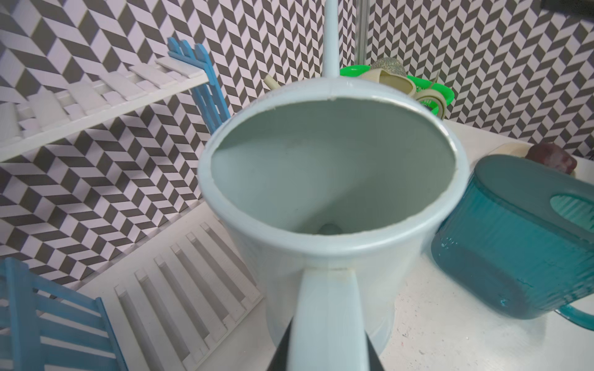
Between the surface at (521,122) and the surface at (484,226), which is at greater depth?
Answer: surface at (521,122)
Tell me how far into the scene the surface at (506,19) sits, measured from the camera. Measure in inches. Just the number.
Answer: 19.9
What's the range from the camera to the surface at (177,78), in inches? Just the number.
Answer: 8.3
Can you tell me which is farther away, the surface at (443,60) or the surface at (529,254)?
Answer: surface at (443,60)
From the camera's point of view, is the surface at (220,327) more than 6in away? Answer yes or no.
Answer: no
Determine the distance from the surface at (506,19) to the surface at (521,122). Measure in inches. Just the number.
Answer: 10.2
